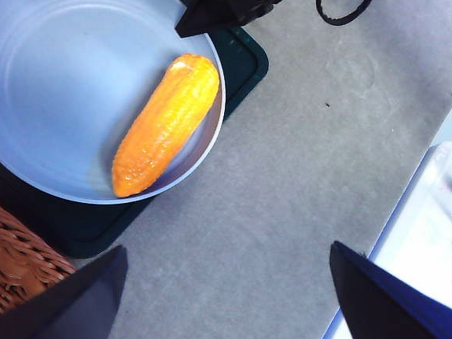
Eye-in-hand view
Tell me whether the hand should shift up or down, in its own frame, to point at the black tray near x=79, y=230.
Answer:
In the tool frame, the vertical direction toward the black tray near x=79, y=230 is down.
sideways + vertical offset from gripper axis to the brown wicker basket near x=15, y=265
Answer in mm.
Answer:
Move the gripper 146 mm left and 76 mm down.
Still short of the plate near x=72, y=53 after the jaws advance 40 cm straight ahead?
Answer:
no
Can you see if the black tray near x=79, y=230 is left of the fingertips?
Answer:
yes
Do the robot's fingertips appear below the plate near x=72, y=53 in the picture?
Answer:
Yes.
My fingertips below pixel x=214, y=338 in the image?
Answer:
No.
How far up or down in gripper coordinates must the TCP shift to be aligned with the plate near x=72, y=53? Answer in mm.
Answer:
The gripper's vertical error to the plate near x=72, y=53, expressed in its own frame, is 54 mm up.
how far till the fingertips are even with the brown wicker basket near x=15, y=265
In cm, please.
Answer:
Roughly 9.9 cm ahead of the tips.
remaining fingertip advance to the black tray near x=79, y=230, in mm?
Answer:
The black tray near x=79, y=230: 150 mm.
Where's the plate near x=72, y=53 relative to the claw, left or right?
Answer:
Pretty sure it's left.
